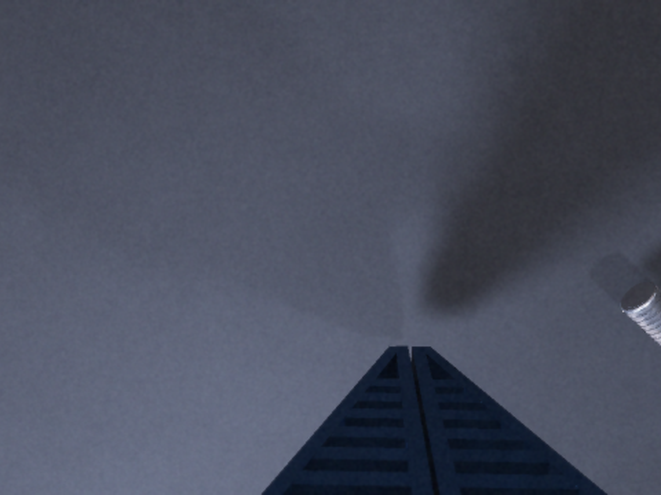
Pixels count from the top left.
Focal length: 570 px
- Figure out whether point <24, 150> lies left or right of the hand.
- Left for point <24, 150>.
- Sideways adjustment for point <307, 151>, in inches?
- From here, 1.0 inches left.
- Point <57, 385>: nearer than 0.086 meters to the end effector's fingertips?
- No.
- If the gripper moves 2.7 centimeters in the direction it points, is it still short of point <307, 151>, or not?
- No.
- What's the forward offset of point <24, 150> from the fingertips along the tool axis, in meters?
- 0.020 meters in the pointing direction.
